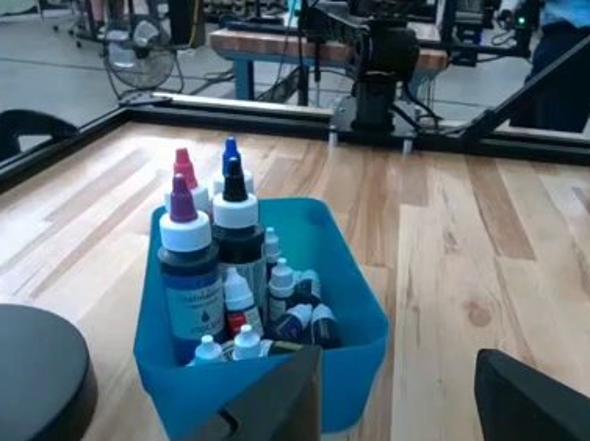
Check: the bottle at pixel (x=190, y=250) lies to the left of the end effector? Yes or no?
yes
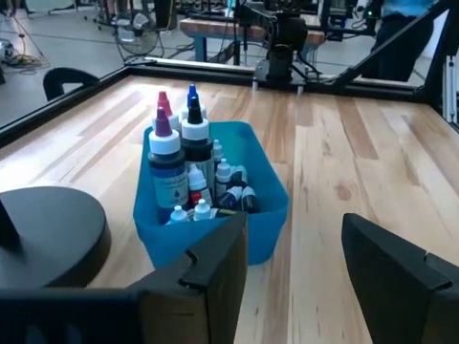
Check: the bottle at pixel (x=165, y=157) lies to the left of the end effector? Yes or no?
yes
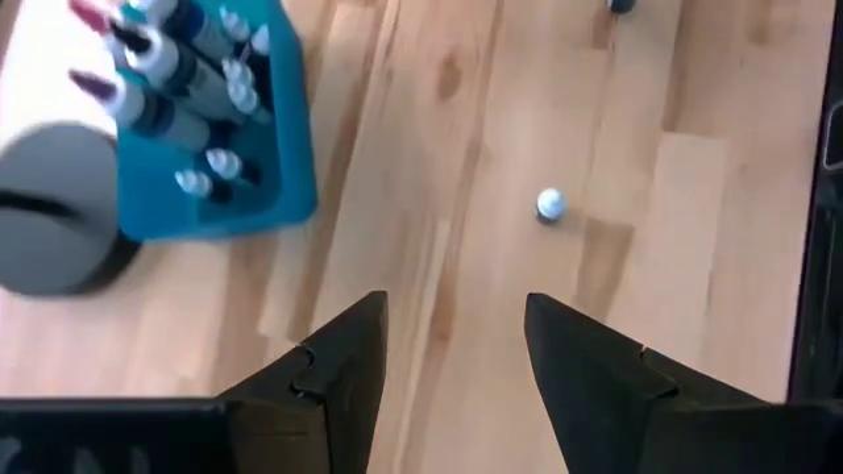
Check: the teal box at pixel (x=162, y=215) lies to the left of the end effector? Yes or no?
yes
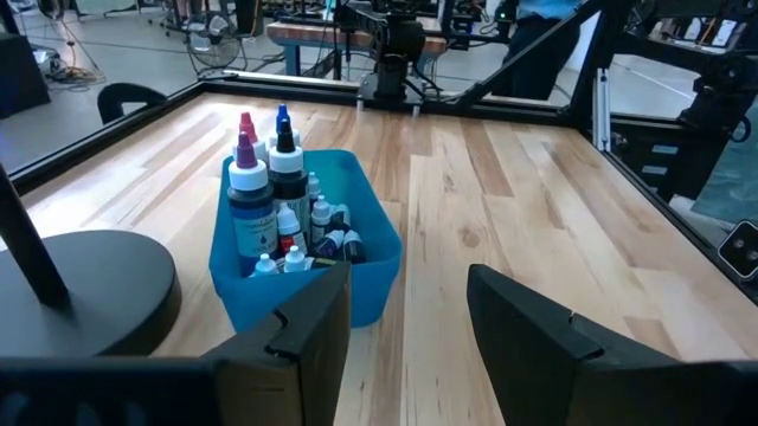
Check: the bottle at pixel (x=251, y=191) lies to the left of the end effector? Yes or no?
yes
